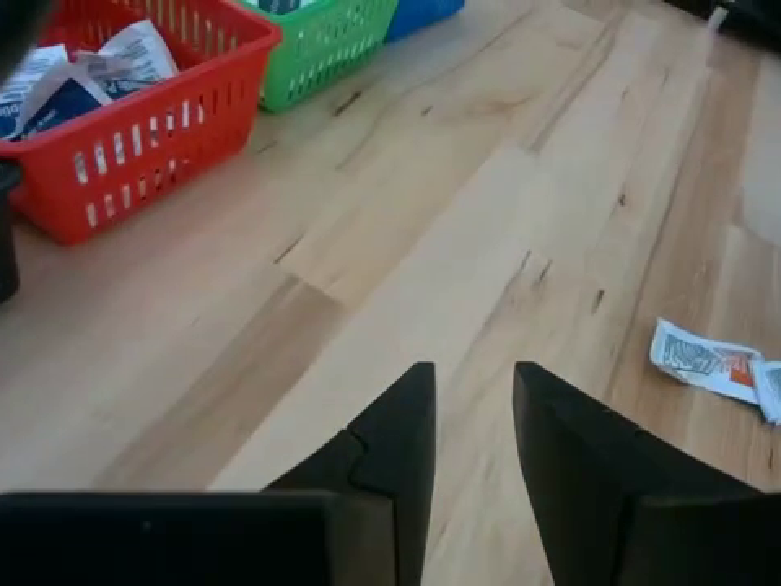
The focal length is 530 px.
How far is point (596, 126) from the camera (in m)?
0.324
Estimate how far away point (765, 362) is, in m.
0.228
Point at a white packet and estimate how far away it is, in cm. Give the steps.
Pixel: (706, 363)
Opposite edges: (651, 343), (754, 377)
Size in pixels = sqrt((754 - 651)**2 + (377 - 343)**2) = 108 px
Real size ~ 4.7 cm
Distance = focal length * real size / size in pixels = 530 * 4.7 / 108 = 23.1 cm
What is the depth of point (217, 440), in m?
0.162
